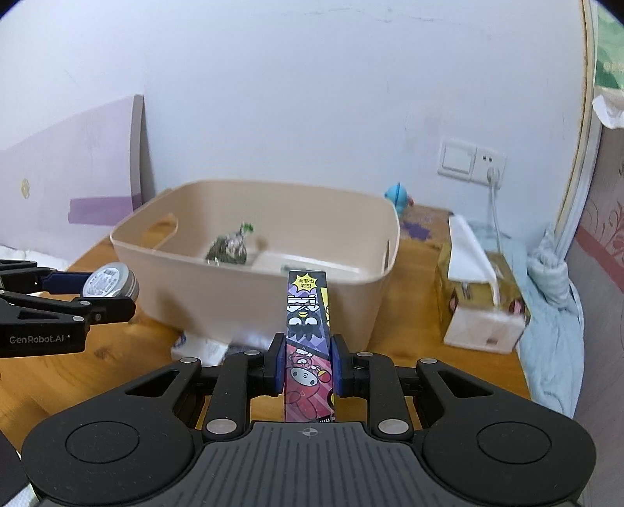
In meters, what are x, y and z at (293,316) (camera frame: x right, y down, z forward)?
(-0.007, 0.020, 0.142)

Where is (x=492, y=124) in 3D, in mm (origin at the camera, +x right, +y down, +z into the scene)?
(425, -348, 509)

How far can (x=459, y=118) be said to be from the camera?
0.525 metres

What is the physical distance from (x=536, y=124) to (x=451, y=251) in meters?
0.500

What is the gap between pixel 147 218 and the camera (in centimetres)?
32.6

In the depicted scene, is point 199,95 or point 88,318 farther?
point 199,95

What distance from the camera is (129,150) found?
63.4 centimetres

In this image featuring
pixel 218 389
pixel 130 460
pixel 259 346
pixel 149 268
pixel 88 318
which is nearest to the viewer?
pixel 130 460

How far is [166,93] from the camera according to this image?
0.603m

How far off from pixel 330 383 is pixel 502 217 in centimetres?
73.3

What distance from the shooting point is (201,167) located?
72.0cm

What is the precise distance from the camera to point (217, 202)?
1.366 feet

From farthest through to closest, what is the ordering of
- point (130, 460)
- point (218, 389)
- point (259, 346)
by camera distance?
1. point (259, 346)
2. point (218, 389)
3. point (130, 460)

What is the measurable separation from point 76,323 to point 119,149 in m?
0.761

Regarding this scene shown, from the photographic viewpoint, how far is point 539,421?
0.047m

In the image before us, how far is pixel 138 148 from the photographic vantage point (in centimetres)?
66.6

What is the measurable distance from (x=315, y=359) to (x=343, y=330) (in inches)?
4.50

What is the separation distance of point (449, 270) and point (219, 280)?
25.8 centimetres

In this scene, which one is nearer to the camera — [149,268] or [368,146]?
[149,268]

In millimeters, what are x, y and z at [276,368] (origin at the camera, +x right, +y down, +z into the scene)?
(-12, 33, 100)

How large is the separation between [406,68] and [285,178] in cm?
40.0

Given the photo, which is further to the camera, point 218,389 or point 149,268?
point 149,268

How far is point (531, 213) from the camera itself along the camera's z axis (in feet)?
1.949
